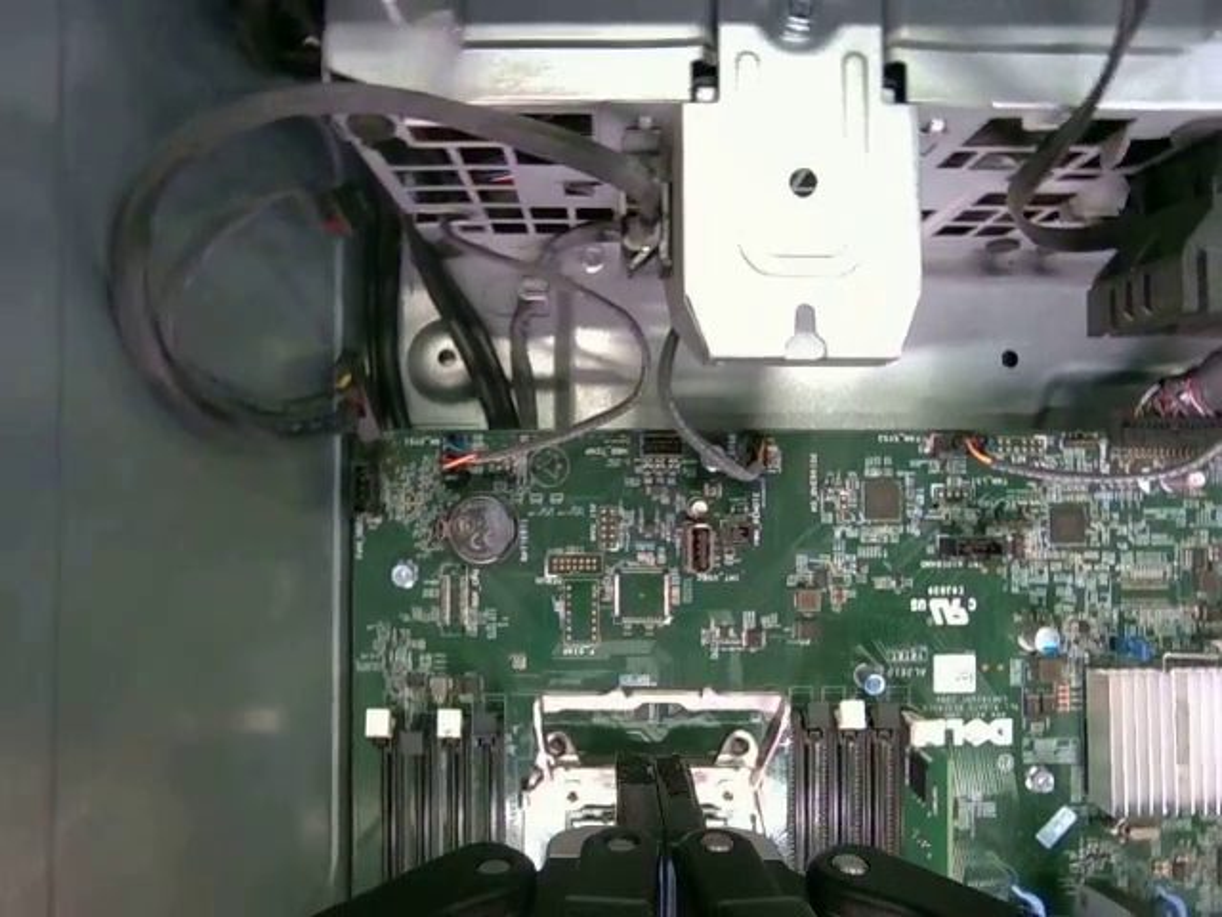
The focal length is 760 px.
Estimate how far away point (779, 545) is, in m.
0.232
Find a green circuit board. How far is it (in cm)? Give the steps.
Location: (919, 583)
Endpoints: (354, 672), (1083, 672)
Apparent size = 1083 - 354 = 729 px
Actual size ≈ 22.5 cm
Depth = focal length × actual size / apparent size = 760 × 22.5 / 729 = 23.5 cm
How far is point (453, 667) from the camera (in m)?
0.230
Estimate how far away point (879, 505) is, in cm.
23.2
